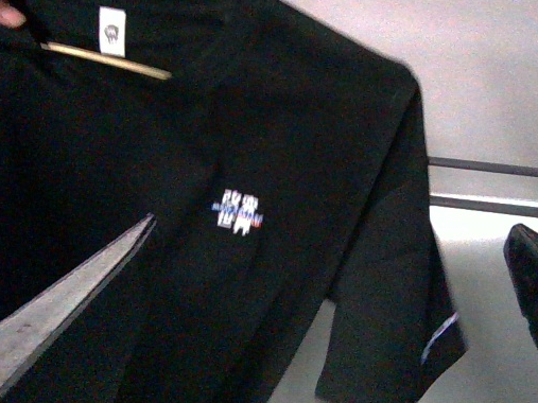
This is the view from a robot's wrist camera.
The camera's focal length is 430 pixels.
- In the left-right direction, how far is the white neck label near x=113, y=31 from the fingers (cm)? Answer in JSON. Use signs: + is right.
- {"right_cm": -13.1}
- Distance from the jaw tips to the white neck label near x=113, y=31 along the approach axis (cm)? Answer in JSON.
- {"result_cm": 21.7}
